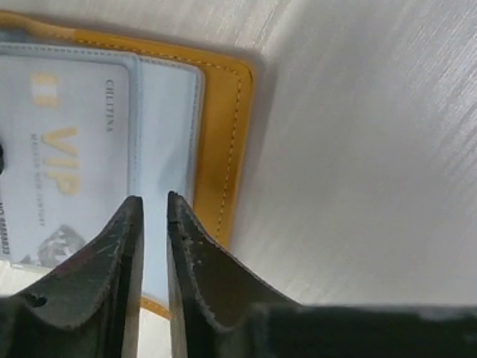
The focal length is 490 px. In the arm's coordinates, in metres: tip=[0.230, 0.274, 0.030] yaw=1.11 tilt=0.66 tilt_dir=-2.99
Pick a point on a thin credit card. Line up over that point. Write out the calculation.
Thin credit card: pixel (58, 113)
Going straight down, the gripper lands at: (172, 188)
Error right in the picture ~ -0.040 m
Error up in the picture ~ 0.022 m
Picture right, in the arm's axes = (cos(yaw), sin(yaw)) = (cos(1.11), sin(1.11)) = (0.445, 0.896)
Picture up, in the arm's axes = (-sin(yaw), cos(yaw)) = (-0.896, 0.445)
Move = error right * picture right + error up * picture up = -0.040 * (0.445, 0.896) + 0.022 * (-0.896, 0.445) = (-0.038, -0.026) m
Target = tip + move = (0.230, 0.274) + (-0.038, -0.026) = (0.192, 0.248) m
Distance to move = sqrt((-0.038)**2 + (-0.026)**2) = 0.046 m
Lined up before the move (within 0.02 m)? 0.046 >= 0.02, so no
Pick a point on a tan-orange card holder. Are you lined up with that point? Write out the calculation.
Tan-orange card holder: pixel (227, 75)
Going straight down, the gripper lands at: (172, 188)
Error right in the picture ~ 0.015 m
Error up in the picture ~ 0.039 m
Picture right, in the arm's axes = (cos(yaw), sin(yaw)) = (cos(1.11), sin(1.11)) = (0.445, 0.896)
Picture up, in the arm's axes = (-sin(yaw), cos(yaw)) = (-0.896, 0.445)
Move = error right * picture right + error up * picture up = 0.015 * (0.445, 0.896) + 0.039 * (-0.896, 0.445) = (-0.028, 0.031) m
Target = tip + move = (0.230, 0.274) + (-0.028, 0.031) = (0.202, 0.305) m
Distance to move = sqrt((-0.028)**2 + 0.031**2) = 0.042 m
Lined up (within 0.02 m)? 0.042 >= 0.02, so no
